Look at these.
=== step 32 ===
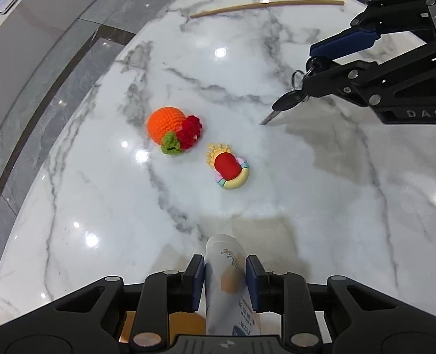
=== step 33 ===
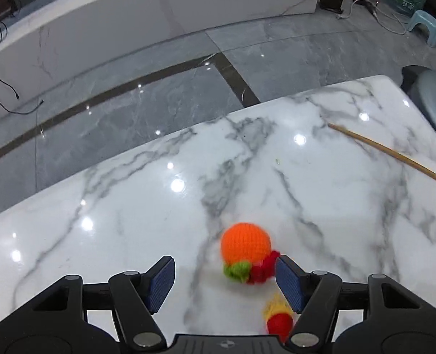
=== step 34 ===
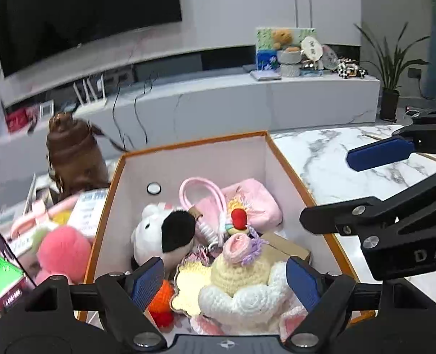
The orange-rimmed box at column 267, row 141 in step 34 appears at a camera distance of 37.4 centimeters.
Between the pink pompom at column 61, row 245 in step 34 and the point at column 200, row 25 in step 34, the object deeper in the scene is the point at column 200, row 25 in step 34.
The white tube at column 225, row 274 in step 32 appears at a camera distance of 12.5 centimeters.
